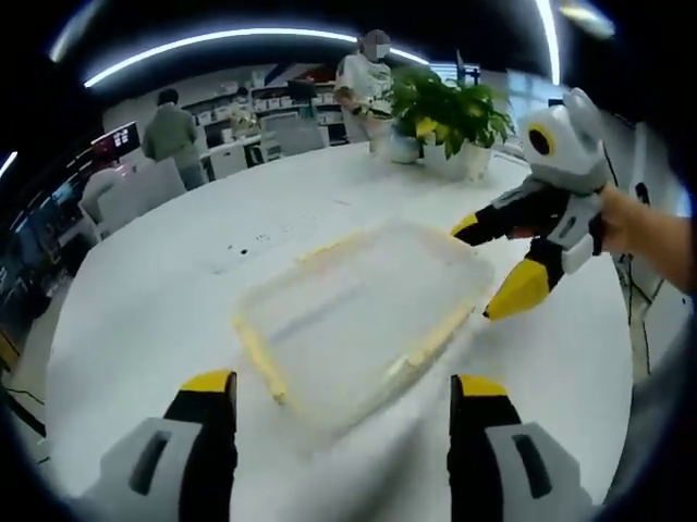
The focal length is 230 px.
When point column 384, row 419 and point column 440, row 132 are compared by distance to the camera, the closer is point column 384, row 419.
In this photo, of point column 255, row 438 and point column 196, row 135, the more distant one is point column 196, row 135.
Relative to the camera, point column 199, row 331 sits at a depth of 8.2 inches.
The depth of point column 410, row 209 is 16.0 inches.
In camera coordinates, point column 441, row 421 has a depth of 5.3 inches.
